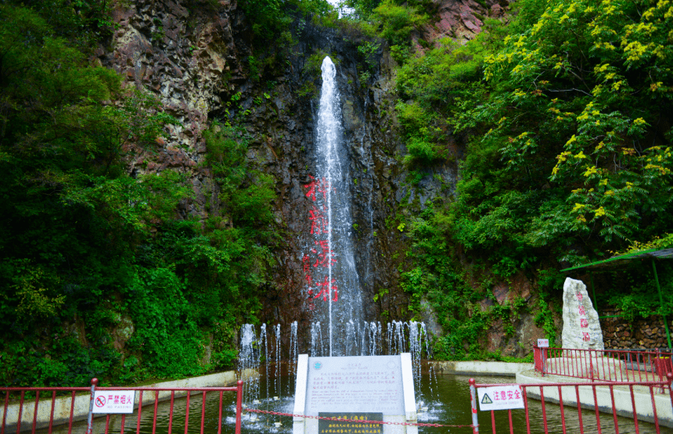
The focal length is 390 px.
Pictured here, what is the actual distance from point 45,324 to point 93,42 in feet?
25.1

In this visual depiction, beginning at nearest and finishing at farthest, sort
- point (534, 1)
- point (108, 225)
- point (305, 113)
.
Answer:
point (108, 225)
point (534, 1)
point (305, 113)

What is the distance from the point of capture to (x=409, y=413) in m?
3.81

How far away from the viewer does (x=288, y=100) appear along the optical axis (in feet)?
54.4

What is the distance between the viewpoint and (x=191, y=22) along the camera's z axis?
45.0 feet

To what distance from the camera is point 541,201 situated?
12477 millimetres

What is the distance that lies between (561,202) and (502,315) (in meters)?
3.91

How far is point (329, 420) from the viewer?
12.6 ft

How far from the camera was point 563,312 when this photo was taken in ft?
29.4

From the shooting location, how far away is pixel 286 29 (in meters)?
17.3

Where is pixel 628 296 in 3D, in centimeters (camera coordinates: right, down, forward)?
(796, 217, 1057)

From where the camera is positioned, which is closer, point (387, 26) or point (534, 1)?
point (534, 1)

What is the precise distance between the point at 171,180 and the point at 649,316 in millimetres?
13178

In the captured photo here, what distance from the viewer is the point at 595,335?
860 centimetres

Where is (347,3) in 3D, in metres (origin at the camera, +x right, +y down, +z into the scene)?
(0.64, -12.95, 23.53)

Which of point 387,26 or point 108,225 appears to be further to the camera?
point 387,26

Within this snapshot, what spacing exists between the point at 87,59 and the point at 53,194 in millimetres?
5240

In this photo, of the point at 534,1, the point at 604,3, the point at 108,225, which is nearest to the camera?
the point at 108,225

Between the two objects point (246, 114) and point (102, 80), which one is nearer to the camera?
point (102, 80)

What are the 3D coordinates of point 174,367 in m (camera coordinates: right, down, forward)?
(-3.78, 3.53, 9.09)

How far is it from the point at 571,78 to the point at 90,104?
43.9ft

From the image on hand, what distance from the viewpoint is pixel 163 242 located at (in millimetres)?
10469

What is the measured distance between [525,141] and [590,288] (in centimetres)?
484
